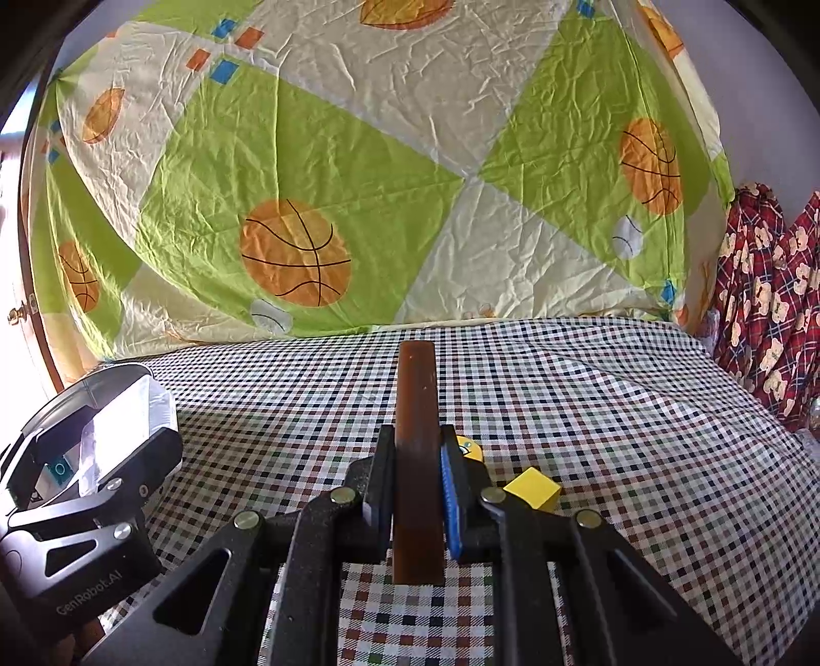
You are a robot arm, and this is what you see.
I need the width of the brown bar. Best guess: 1.4 cm.
Which is the more faraway one, the brown bar or the small yellow cube located at (536,488)? It's the small yellow cube.
Estimate the true distance between the brown bar located at (416,502) and the small yellow cube located at (536,488). 10.3 cm or so.
